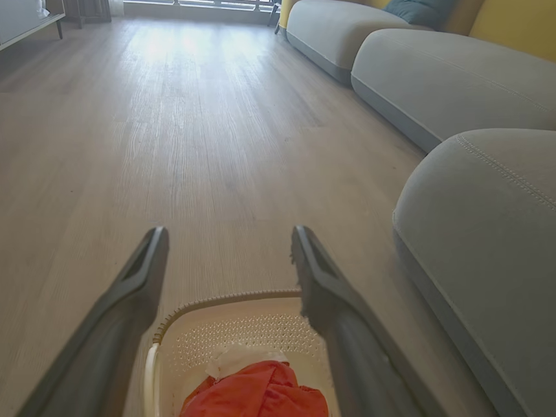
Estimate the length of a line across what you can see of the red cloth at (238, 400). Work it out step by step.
Real size ≈ 21.0 cm
Edge pixels: (185, 400), (325, 400)
Apparent size = 325 - 185 = 140 px
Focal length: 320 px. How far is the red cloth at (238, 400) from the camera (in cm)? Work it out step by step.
Distance from the camera = focal length * real size / apparent size = 320 * 21.0 / 140 = 48.0 cm
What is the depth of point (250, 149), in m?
1.160
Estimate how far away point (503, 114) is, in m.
0.866
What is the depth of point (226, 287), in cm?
67.1
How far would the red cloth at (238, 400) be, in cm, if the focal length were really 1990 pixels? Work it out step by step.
Distance from the camera = focal length * real size / apparent size = 1990 * 21.0 / 140 = 298.5 cm
